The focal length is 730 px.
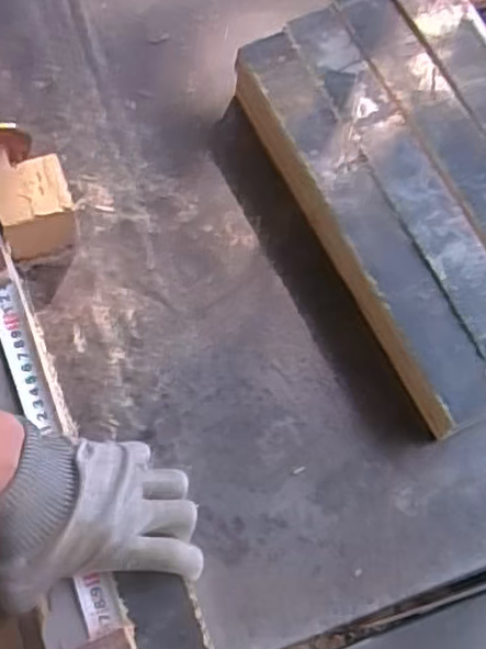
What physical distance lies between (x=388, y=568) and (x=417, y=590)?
0.026m

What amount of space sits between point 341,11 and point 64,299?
1.192 ft

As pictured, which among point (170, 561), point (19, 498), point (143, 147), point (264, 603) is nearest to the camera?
point (19, 498)

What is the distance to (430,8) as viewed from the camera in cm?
71.7

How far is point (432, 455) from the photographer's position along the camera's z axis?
1.954 ft

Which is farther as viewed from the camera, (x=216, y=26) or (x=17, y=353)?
(x=216, y=26)

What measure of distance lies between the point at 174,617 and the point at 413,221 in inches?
14.38

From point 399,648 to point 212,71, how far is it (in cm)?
54.1

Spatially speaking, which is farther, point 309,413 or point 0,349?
point 309,413

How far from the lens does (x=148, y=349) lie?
616 millimetres

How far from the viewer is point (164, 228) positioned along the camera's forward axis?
0.667 m

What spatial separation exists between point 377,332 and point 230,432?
14.2 cm

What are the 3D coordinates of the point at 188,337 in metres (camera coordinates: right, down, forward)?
(-0.048, 0.013, 0.624)

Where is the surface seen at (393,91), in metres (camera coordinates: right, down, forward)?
(0.129, -0.198, 0.680)

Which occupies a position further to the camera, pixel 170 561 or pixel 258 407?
pixel 258 407

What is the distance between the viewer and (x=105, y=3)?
0.765 m

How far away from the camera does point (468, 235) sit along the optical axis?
0.620 meters

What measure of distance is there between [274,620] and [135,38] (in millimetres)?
562

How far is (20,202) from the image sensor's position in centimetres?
58.7

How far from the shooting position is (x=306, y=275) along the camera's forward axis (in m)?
0.678

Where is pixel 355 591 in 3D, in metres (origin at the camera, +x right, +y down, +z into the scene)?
(0.086, 0.205, 0.545)

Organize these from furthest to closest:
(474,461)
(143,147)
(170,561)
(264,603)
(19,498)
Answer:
(143,147) → (474,461) → (264,603) → (170,561) → (19,498)

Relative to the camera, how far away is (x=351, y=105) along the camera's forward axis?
665 mm
